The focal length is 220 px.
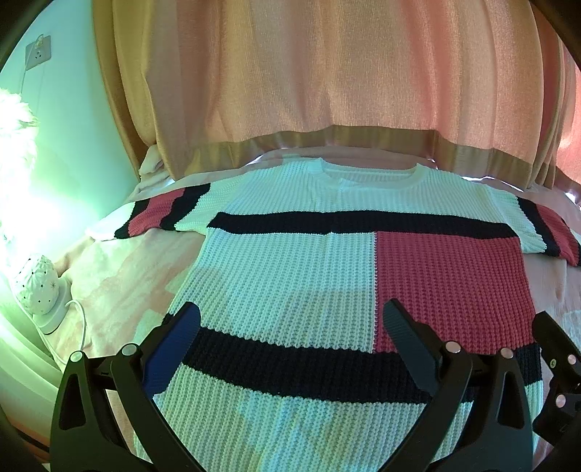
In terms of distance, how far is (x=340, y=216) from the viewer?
0.986ft

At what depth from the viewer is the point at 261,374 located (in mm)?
160

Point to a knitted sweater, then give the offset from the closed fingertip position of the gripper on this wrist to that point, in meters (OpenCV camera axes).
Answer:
(291, 276), offset (-0.001, 0.005, 0.105)

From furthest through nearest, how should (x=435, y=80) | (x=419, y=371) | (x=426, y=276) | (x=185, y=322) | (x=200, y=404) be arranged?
(x=435, y=80)
(x=426, y=276)
(x=200, y=404)
(x=185, y=322)
(x=419, y=371)

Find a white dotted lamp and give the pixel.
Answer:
[40, 287]

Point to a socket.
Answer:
(38, 51)

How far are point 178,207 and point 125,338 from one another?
0.251m

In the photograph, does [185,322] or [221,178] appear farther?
[221,178]

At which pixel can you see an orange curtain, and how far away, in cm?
[327, 91], 35.5 cm

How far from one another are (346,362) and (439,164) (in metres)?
0.424

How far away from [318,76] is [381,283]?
0.368 m

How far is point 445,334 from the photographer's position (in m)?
0.155

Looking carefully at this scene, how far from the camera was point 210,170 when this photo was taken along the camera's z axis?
473mm

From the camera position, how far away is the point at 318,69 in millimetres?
324

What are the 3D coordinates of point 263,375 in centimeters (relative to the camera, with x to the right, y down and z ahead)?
(-2.4, 11.2, 15.9)

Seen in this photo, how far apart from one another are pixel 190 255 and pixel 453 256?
340mm

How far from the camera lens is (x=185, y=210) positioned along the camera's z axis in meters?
0.361

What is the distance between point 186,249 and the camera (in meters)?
0.299

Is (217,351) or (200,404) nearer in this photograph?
(200,404)

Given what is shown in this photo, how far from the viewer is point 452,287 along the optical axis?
189 millimetres

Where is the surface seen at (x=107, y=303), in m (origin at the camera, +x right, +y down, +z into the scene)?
(-0.267, 0.094, 0.232)
